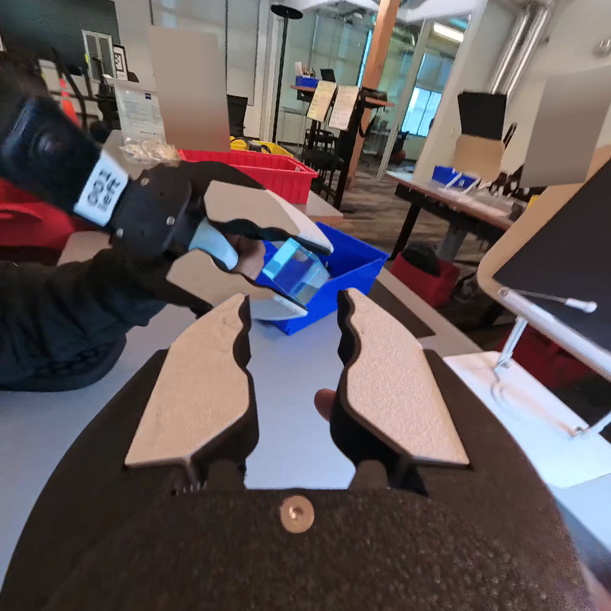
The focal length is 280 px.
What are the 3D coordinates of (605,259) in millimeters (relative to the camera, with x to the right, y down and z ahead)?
(362, -55, 359)

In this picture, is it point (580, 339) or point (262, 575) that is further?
point (580, 339)

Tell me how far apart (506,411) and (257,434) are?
50.6cm

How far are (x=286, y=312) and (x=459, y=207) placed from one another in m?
1.90

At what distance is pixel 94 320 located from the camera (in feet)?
0.97

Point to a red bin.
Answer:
[270, 173]

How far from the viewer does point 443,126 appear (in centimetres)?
461.4

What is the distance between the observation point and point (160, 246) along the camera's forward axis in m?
0.18

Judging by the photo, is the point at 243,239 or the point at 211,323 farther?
the point at 243,239

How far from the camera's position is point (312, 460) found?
0.33m

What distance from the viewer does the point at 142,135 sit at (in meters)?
1.26

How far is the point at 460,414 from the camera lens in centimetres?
7.1

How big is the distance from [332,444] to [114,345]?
0.33 metres

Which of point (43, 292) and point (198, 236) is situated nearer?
point (198, 236)

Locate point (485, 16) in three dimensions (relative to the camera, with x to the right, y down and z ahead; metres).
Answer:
(2.317, -3.744, 3.907)

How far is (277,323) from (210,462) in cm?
44.3

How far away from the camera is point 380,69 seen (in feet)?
13.05

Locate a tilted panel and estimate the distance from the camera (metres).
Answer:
[581,268], 0.373 metres

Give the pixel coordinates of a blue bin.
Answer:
(354, 265)

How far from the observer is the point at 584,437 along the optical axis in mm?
409
